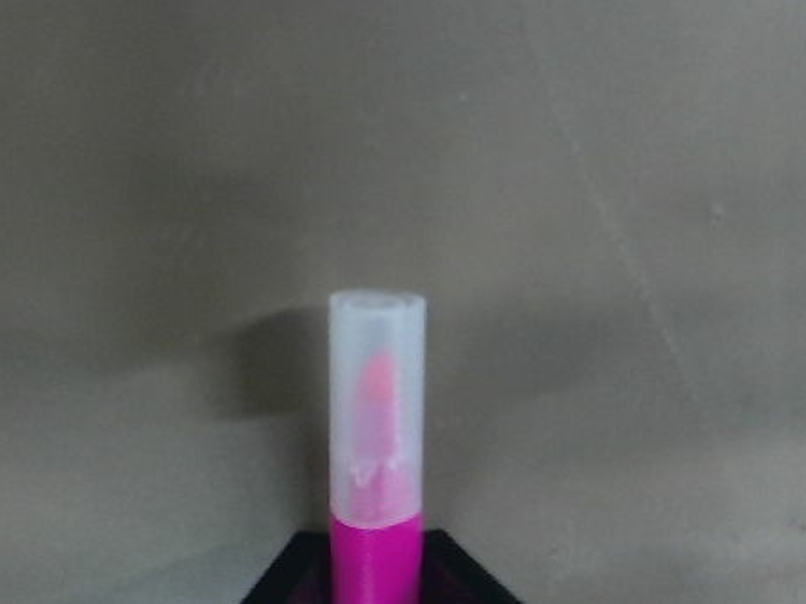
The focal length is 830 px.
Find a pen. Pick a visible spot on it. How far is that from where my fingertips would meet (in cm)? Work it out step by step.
Where the fingertips would meet: pixel (367, 570), depth ≈ 16.0 cm
Pen: pixel (370, 529), depth ≈ 13.6 cm
Forward = object depth - fingertip depth = 13.6 - 16.0 = -2.4 cm
Right of the fingertips ≈ -0.1 cm
Down from the fingertips ≈ -1.5 cm
Distance = √(forward² + right² + down²) = √((-2.4)² + (-0.1)² + (-1.5)²) = 2.8 cm
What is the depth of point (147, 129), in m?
0.142
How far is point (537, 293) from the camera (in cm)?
15.1
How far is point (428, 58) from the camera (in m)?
0.141
